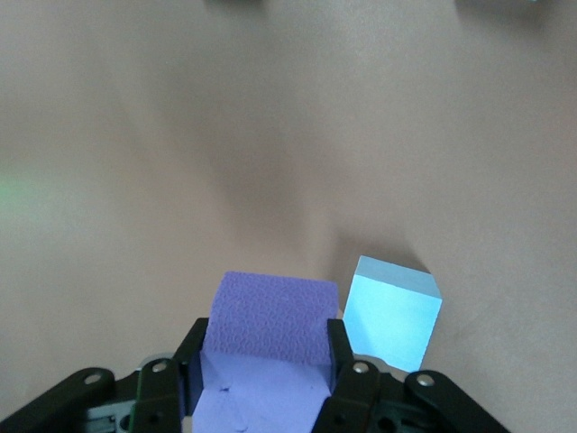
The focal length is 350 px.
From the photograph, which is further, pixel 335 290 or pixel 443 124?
pixel 443 124

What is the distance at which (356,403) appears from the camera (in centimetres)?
9.2

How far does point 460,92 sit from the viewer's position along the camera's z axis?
0.876 ft

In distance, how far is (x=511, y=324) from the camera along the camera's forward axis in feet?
0.917

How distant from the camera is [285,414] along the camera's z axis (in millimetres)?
141

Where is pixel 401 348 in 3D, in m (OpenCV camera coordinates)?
(0.078, 0.091, 0.246)

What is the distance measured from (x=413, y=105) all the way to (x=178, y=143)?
21.5 cm

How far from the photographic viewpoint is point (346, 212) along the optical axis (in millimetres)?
302

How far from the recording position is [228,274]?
0.182 meters

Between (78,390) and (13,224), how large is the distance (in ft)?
1.324

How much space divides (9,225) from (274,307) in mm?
408

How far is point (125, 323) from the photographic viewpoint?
15.04 inches

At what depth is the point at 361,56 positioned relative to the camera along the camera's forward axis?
0.282m

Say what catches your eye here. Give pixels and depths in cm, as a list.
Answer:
- purple block (270, 316): 15.4 cm
- light blue block (394, 311): 24.4 cm

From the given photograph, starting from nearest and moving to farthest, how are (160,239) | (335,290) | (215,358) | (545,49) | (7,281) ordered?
1. (215,358)
2. (335,290)
3. (545,49)
4. (160,239)
5. (7,281)

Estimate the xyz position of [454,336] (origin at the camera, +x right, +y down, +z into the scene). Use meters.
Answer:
(0.138, 0.098, 0.292)

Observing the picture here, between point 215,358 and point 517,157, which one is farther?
point 517,157

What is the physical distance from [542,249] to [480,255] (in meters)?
0.043
